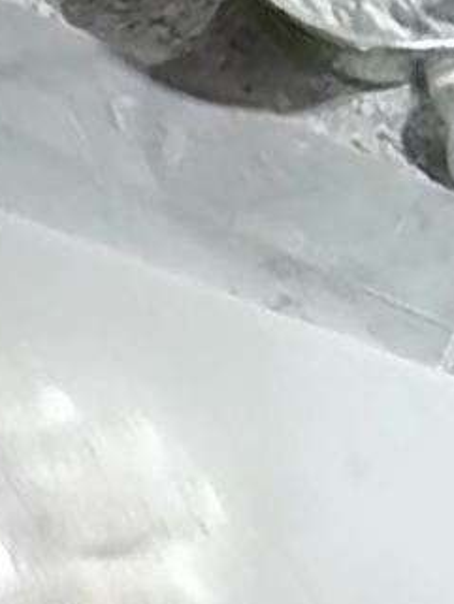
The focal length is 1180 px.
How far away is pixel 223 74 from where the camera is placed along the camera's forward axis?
0.509 metres

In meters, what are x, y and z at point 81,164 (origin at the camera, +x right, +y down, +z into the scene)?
(-0.058, -0.055, 0.470)

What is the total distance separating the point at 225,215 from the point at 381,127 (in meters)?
0.085

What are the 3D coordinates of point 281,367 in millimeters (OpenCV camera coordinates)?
(20, 24, 433)

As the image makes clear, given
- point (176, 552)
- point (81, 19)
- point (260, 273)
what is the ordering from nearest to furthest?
point (176, 552)
point (260, 273)
point (81, 19)

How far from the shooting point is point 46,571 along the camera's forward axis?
13.57 inches

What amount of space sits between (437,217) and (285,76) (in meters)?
0.094

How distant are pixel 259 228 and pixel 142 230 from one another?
4.6 centimetres

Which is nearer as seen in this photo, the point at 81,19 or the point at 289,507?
the point at 289,507

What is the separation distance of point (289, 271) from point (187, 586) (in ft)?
0.449

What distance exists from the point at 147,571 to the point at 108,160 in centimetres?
17.8

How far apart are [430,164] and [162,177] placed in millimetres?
112

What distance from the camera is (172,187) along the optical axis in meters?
0.471

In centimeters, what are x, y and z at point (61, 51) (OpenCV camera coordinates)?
(-7.0, -10.6, 49.7)

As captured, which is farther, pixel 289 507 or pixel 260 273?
pixel 260 273

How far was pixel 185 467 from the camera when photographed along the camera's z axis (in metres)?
0.390

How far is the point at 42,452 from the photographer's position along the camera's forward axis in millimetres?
368

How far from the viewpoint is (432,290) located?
46.4 cm

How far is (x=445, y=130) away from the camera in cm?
49.6

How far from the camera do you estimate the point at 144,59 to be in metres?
0.507

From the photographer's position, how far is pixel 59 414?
14.99 inches

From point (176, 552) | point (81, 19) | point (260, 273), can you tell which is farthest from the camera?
point (81, 19)

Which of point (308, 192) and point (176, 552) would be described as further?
point (308, 192)
